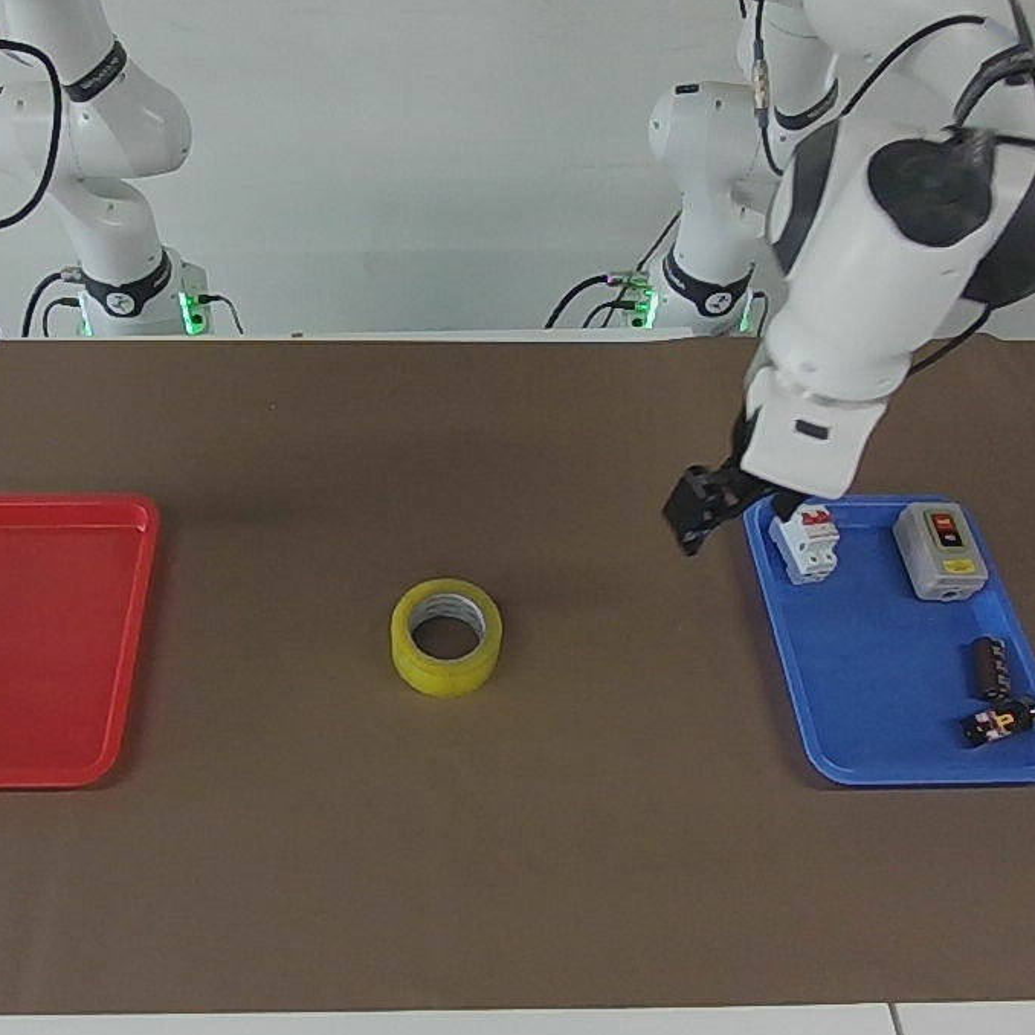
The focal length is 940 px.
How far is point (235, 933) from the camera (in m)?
0.813
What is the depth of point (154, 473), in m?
1.109
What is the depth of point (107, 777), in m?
0.887
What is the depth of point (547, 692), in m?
0.952
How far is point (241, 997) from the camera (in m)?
0.786
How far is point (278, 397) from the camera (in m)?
1.183
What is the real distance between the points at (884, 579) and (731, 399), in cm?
29.1
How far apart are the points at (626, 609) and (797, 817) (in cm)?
26.1
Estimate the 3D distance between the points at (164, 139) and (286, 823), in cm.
78.6
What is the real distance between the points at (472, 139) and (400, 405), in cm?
76.4
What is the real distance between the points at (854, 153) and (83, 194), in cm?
92.9
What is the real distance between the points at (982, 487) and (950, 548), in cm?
17.5
